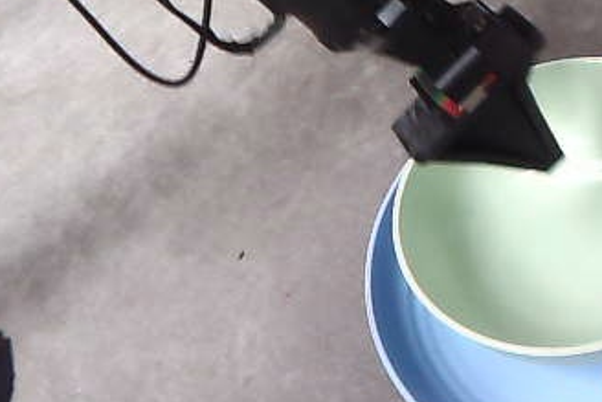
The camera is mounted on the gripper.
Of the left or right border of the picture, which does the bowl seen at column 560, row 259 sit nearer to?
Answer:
right
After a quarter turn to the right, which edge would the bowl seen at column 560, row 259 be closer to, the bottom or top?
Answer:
bottom
